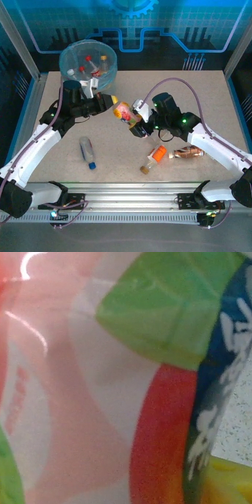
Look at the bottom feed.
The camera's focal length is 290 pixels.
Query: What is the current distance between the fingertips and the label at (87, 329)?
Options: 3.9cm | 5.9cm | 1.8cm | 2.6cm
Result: 5.9cm
